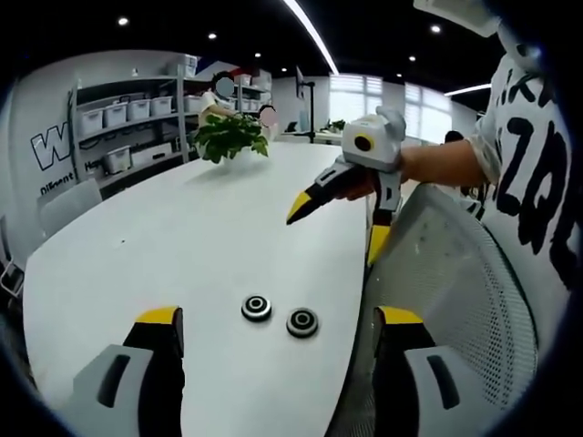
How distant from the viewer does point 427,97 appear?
3.39m

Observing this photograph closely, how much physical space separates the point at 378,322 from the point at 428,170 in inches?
11.23

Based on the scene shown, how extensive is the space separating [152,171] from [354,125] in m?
2.92

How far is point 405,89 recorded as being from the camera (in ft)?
11.79

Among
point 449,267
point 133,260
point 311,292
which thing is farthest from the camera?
point 133,260

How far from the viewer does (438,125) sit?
11.795ft

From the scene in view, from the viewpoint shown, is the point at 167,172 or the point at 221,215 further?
the point at 167,172

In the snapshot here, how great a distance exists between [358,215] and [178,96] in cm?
260.2

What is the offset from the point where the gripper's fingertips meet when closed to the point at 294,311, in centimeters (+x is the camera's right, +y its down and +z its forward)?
(0.6, 6.5, 13.0)

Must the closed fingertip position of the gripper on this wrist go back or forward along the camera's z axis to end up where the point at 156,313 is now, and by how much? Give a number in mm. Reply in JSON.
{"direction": "back", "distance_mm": 36}

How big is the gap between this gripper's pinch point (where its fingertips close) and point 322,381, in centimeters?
14.6

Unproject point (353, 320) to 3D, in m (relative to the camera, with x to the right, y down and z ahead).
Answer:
(0.097, 0.145, 0.245)

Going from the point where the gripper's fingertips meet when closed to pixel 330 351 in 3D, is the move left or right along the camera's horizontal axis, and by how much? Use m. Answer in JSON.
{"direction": "right", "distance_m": 0.052}

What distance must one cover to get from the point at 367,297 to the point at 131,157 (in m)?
2.67

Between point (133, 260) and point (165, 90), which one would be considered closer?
point (133, 260)

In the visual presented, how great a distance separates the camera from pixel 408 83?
136.04 inches

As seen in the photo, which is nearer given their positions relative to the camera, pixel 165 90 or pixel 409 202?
pixel 409 202

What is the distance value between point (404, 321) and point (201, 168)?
1.16 metres

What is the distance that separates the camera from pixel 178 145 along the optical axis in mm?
2395

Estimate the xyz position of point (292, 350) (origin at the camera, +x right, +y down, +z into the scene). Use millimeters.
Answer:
(7, 166, 208)

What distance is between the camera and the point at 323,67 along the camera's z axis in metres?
4.07

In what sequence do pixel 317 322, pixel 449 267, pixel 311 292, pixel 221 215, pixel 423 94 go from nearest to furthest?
1. pixel 449 267
2. pixel 317 322
3. pixel 311 292
4. pixel 221 215
5. pixel 423 94

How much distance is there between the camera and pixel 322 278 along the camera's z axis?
1.062 ft

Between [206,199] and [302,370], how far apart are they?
1.942 feet

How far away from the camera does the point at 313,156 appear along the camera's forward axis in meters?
1.25

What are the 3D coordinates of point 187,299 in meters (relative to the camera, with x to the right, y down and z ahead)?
(-0.166, 0.128, 0.272)

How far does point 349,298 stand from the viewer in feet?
0.93
